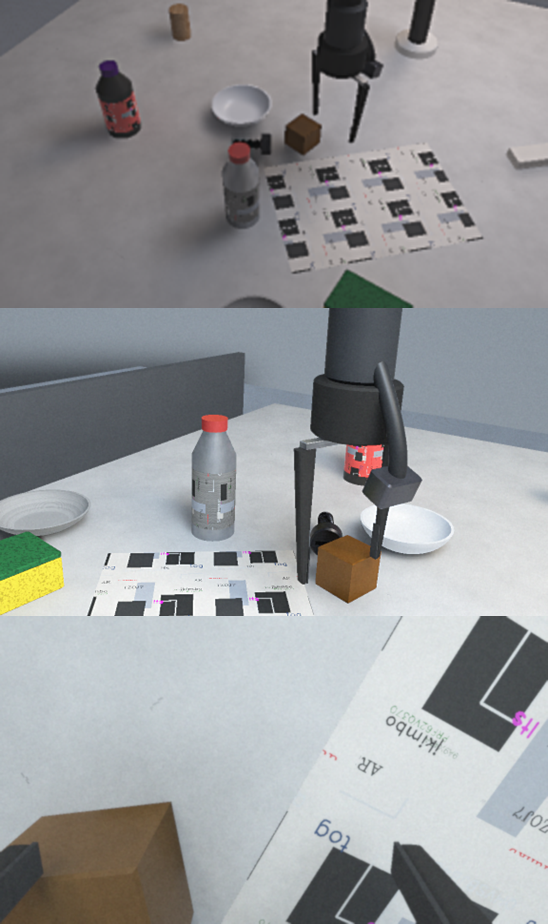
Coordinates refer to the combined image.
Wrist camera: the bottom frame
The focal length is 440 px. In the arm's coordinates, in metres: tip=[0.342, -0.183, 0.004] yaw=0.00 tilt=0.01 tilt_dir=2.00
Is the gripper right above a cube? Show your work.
Cube: at (107, 868)
Spot straight below the gripper: (232, 784)
Error right in the picture ≈ -0.029 m
Error up in the picture ≈ -0.007 m
Picture right, in the arm's axes = (cos(yaw), sin(yaw)) = (cos(0.00), sin(0.00)) = (1.000, 0.000)
Picture up, in the arm's axes = (-sin(yaw), cos(yaw)) = (0.000, 1.000)
Move = error right × picture right + error up × picture up = -0.029 × (1.000, 0.000) + (-0.007) × (0.000, 1.000) = (-0.029, -0.007) m
Target = tip + move = (0.342, -0.183) + (-0.029, -0.007) = (0.313, -0.190) m
Length of the move = √((-0.029)² + (-0.007)²) = 0.030 m
Lined up (within 0.02 m)? 0.030 ≥ 0.02, so no
